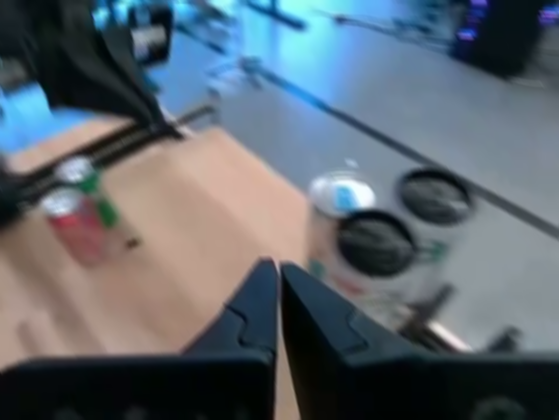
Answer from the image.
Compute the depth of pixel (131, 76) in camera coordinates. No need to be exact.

24 centimetres

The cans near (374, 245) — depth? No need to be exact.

24 centimetres

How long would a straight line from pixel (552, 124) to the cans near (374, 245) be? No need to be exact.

248 centimetres

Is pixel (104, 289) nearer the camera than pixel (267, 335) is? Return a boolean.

False

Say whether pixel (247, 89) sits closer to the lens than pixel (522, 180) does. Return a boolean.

False

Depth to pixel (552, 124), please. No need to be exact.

219 centimetres

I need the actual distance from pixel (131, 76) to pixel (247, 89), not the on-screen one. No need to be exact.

234 centimetres

